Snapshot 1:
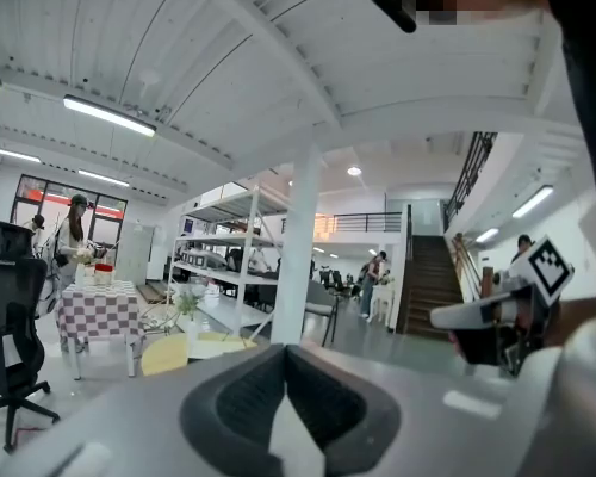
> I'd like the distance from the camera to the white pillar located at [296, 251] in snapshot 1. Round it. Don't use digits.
one hundred eighty centimetres
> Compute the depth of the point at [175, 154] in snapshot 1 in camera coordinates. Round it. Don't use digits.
two hundred sixty-eight centimetres
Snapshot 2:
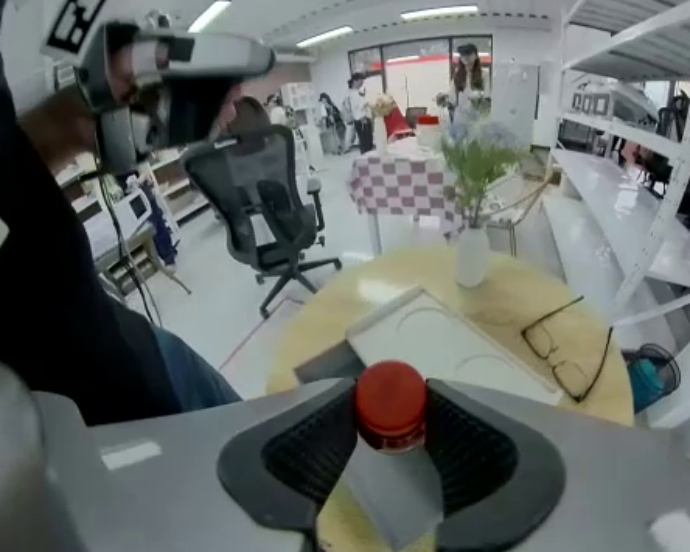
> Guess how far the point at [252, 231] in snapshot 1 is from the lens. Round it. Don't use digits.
one hundred fifty-three centimetres
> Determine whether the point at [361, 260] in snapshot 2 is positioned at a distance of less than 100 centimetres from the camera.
no
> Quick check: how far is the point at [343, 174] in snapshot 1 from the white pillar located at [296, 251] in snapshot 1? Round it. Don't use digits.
six hundred thirty-six centimetres
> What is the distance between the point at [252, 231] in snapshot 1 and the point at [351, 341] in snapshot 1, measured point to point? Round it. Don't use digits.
two hundred four centimetres
